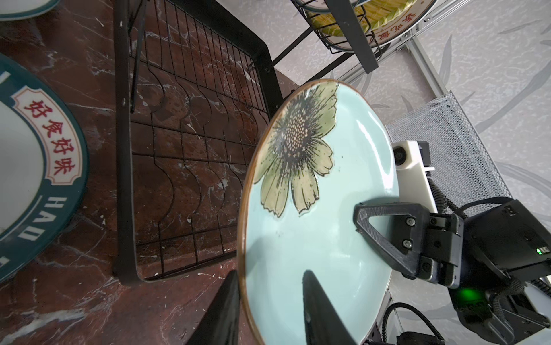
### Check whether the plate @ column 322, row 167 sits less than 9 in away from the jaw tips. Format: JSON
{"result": true}

